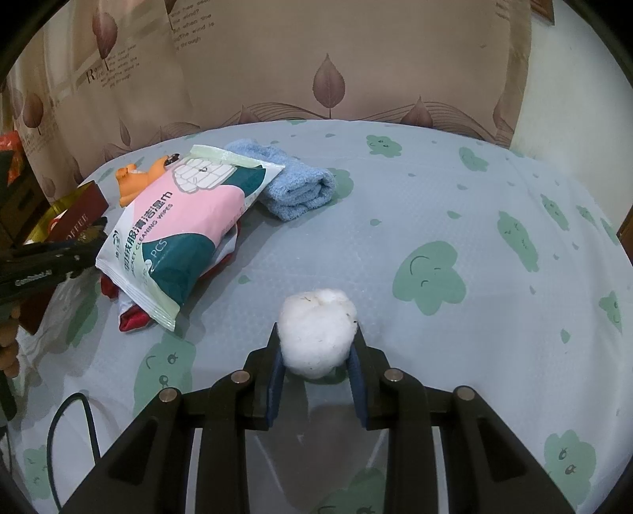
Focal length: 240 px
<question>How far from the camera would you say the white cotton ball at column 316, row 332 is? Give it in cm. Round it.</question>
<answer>About 10 cm.</answer>
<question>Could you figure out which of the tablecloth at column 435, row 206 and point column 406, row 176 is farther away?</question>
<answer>Point column 406, row 176.</answer>
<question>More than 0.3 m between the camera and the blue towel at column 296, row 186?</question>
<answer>No.</answer>
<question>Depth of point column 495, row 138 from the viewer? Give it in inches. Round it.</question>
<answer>About 11 in.</answer>
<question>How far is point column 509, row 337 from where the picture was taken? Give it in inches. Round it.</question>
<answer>About 4 in.</answer>
